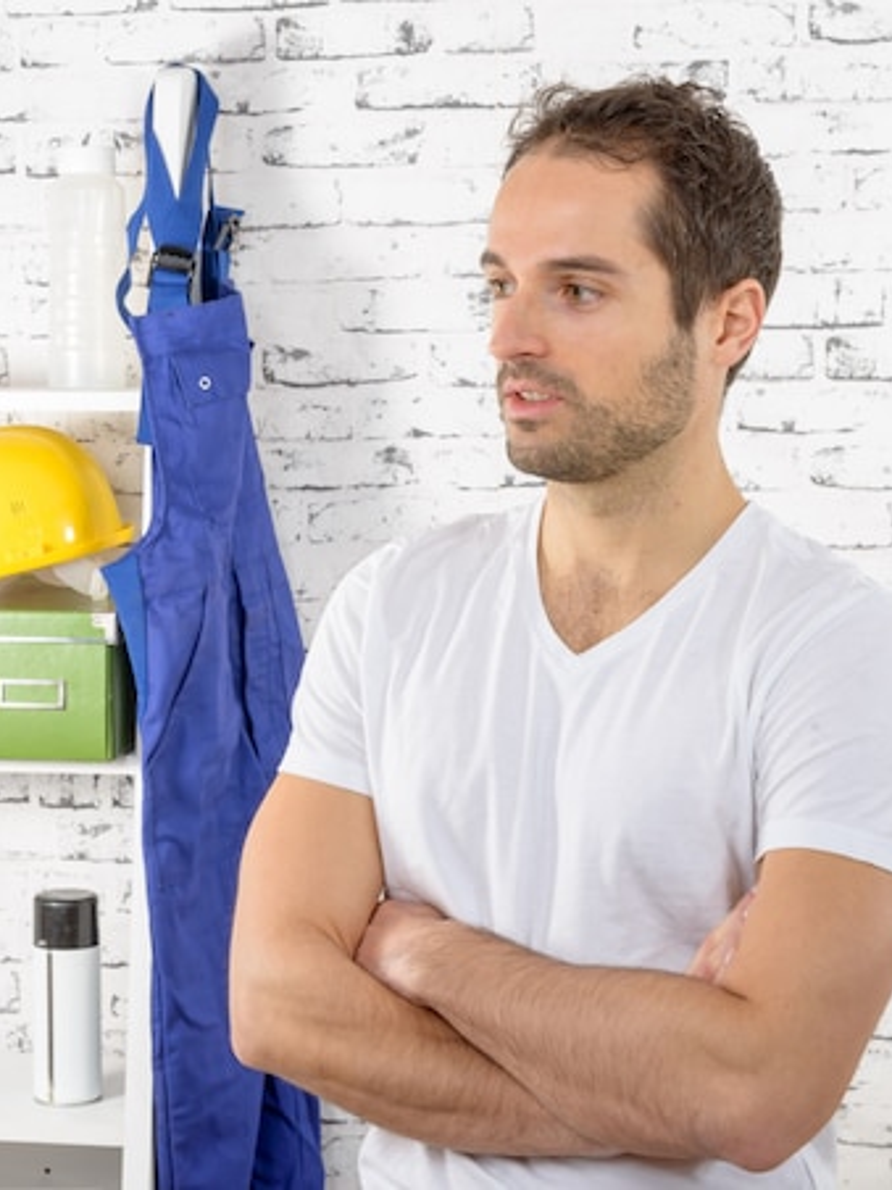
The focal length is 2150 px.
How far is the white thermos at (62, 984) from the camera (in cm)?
300.4
